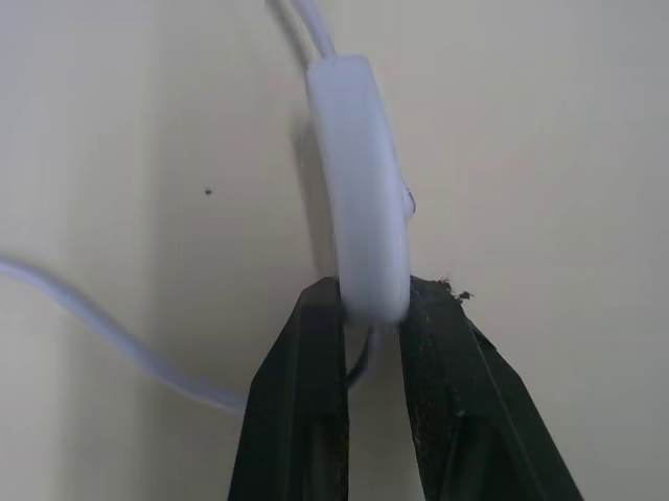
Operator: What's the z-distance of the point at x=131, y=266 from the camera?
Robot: That's 106 mm.
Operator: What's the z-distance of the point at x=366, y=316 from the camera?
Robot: That's 80 mm.
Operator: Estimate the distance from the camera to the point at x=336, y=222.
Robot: It's roughly 79 mm from the lens.
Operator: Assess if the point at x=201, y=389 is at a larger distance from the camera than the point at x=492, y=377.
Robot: Yes
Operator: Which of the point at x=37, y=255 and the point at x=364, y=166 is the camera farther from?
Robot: Looks like the point at x=37, y=255.
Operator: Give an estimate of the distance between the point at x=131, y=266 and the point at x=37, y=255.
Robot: approx 26 mm
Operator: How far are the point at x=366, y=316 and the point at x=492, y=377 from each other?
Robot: Roughly 25 mm.
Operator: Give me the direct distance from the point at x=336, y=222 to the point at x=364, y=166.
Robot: 12 mm or so.
